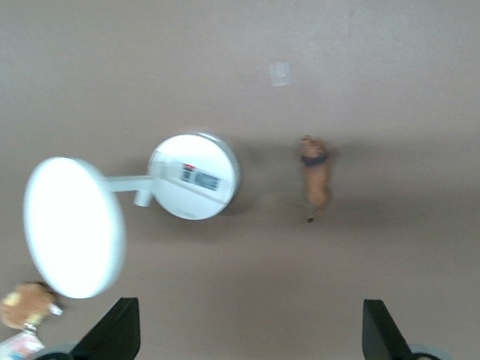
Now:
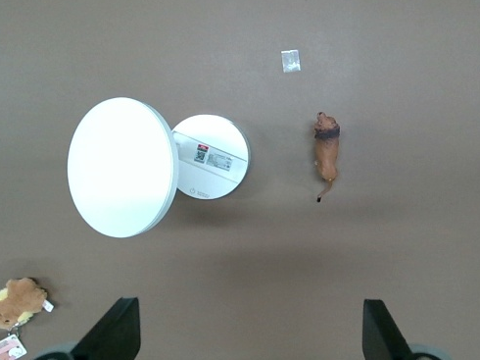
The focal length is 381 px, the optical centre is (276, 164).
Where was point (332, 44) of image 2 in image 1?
[325, 55]
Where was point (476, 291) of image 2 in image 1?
[477, 316]
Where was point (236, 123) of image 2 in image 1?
[222, 141]
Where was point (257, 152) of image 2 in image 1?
[246, 169]
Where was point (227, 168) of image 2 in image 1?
[214, 188]
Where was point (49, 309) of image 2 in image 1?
[57, 312]
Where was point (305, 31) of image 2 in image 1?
[294, 41]
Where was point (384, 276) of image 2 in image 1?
[378, 296]
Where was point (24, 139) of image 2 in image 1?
[19, 154]
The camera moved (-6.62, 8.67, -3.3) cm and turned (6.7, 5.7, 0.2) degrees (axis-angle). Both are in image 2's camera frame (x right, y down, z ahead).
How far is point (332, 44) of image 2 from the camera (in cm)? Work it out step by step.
Match in image 1: (325, 55)
Lens distortion: small
With the camera's turn undone = (325, 55) rotated by (-6.7, -5.7, -0.2) degrees = (286, 102)
Shift in y = 102 - 44 = 58 px
Pixels from centre = 102 - 164 = -62 px
Depth = (focal length * move down - pixels from centre * move ahead) / shift = (381 * 8.67 - (-62) * (-3.3)) / 58 = (3303.27 - 204.6) / 58 = 3098.67 / 58 = 53.4 cm
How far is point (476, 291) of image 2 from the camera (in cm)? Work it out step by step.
Match in image 1: (477, 316)
Lens distortion: small
With the camera's turn undone = (477, 316) rotated by (-6.7, -5.7, -0.2) degrees = (441, 361)
Shift in y = 361 - 291 = 70 px
Pixels from centre = 361 - 164 = 197 px
Depth = (focal length * move down - pixels from centre * move ahead) / shift = (381 * 8.67 - 197 * (-3.3)) / 70 = (3303.27 - (-650.1)) / 70 = 3953.37 / 70 = 56.5 cm
